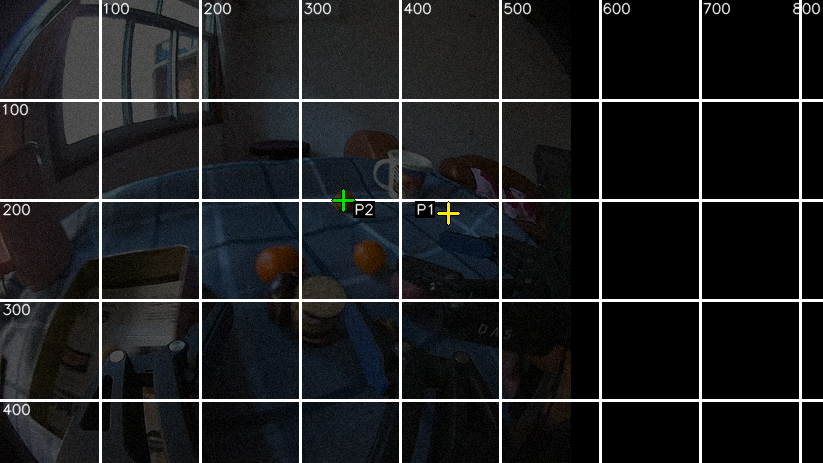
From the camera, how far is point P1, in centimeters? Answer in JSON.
{"estimate_cm": 35.0}

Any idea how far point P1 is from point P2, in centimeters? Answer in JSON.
{"estimate_cm": 23.0}

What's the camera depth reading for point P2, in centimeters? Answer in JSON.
{"estimate_cm": 35.2}

